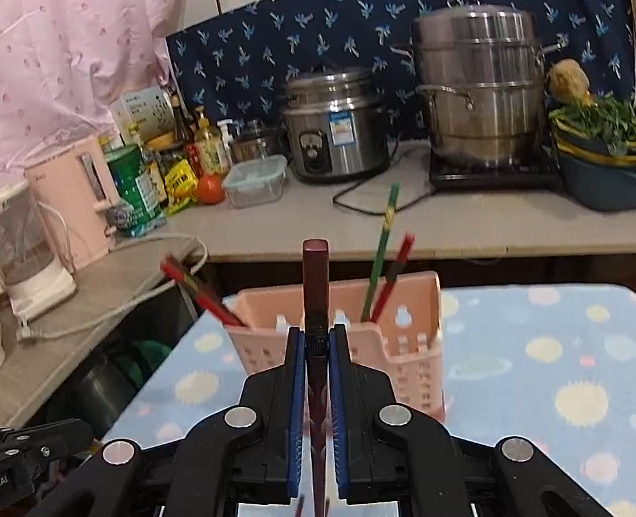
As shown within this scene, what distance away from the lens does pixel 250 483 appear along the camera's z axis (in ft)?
0.207

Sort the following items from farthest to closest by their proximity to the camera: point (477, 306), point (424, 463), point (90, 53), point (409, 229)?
1. point (90, 53)
2. point (409, 229)
3. point (477, 306)
4. point (424, 463)

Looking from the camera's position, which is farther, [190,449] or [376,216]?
[376,216]

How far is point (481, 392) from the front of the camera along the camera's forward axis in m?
0.377

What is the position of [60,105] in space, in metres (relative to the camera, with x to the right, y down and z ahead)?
(-0.650, -0.377, 0.784)

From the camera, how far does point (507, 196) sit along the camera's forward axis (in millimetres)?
715

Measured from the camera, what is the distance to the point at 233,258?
0.720m

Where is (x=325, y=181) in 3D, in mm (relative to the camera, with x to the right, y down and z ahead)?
(19, -186, 945)

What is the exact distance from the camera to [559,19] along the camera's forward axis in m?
0.770

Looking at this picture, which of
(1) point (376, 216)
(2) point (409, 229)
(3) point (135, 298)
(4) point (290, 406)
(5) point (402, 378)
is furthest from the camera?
(1) point (376, 216)

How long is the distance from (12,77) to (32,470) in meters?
0.912

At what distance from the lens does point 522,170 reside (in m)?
0.697

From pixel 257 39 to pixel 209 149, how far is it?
37.5 cm

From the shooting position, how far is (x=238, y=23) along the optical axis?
104.3 centimetres

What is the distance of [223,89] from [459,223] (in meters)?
0.926

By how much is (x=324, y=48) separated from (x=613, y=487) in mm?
1164

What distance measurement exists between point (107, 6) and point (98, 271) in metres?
0.788

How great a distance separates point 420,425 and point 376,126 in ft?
2.957

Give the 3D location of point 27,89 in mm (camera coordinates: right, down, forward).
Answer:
(-683, -387, 672)

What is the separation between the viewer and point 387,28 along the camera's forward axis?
944 mm

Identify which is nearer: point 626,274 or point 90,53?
point 626,274

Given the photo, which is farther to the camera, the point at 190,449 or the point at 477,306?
the point at 477,306

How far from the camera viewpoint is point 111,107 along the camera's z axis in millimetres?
1024
